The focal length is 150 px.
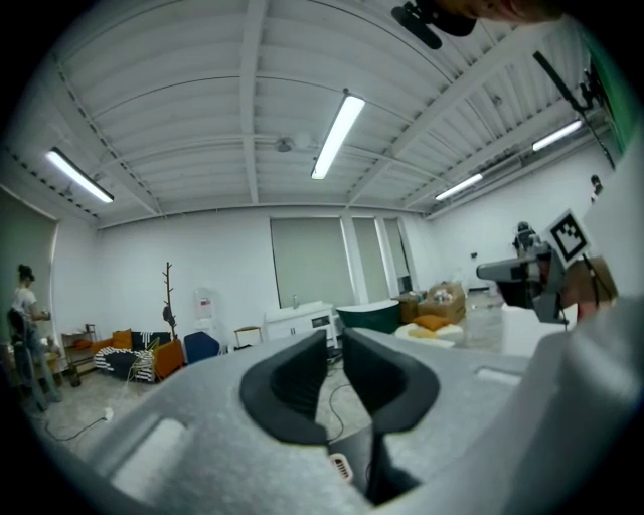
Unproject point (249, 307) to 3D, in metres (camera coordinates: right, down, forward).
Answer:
(-1.331, 0.866, 2.318)

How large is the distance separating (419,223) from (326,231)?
3.046 meters

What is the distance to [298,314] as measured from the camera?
2073 millimetres

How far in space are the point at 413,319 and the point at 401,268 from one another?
5.540 ft

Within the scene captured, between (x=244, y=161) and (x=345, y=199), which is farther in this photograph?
(x=345, y=199)

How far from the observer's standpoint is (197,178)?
5.497 ft

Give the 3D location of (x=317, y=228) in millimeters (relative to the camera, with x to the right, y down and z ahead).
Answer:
(-227, -571, 3156)

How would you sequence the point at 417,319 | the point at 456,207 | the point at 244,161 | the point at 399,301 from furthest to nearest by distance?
1. the point at 456,207
2. the point at 399,301
3. the point at 417,319
4. the point at 244,161

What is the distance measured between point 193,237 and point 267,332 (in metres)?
2.056

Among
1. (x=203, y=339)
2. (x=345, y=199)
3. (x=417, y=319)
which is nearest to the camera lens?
(x=203, y=339)

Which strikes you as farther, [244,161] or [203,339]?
[244,161]

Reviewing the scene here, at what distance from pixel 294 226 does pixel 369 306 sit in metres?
2.119

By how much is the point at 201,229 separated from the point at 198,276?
81.9 cm

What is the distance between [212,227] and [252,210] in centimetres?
78.7

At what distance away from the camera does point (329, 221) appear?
3292mm

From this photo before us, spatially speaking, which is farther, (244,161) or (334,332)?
(334,332)

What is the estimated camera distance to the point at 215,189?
2034 mm

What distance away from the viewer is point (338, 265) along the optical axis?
3165 mm

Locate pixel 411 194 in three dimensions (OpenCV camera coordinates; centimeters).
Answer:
(212.8, -158.3, 348.9)

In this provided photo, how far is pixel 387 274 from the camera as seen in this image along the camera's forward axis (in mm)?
3538

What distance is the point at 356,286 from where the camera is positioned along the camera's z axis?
310.6 centimetres

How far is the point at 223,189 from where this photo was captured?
2.104m

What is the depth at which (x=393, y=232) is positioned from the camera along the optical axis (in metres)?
3.988
